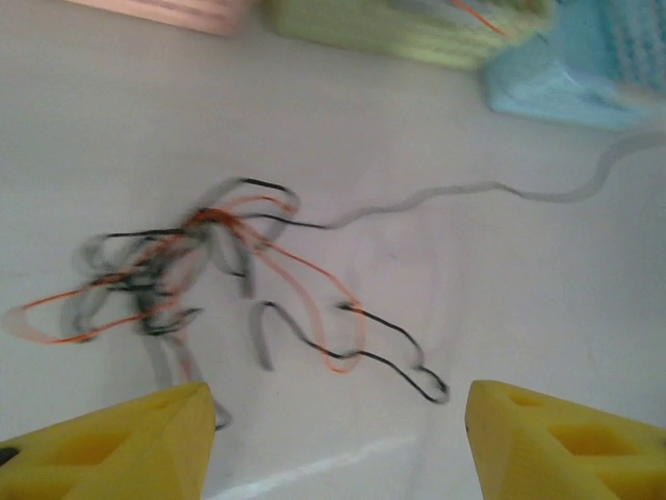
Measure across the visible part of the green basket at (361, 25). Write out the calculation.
Physical span ≈ 18.9 cm
Edges: (284, 34), (531, 34)
Span in pixels = 531 - 284 = 247 px
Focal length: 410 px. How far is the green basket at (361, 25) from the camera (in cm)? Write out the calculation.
Distance = focal length * physical span / span in pixels = 410 * 18.9 / 247 = 31.4 cm
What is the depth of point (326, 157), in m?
0.307
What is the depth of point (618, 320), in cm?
41.9
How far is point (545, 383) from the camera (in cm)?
36.6
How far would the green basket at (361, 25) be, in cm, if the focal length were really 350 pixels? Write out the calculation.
Distance = focal length * physical span / span in pixels = 350 * 18.9 / 247 = 26.8 cm
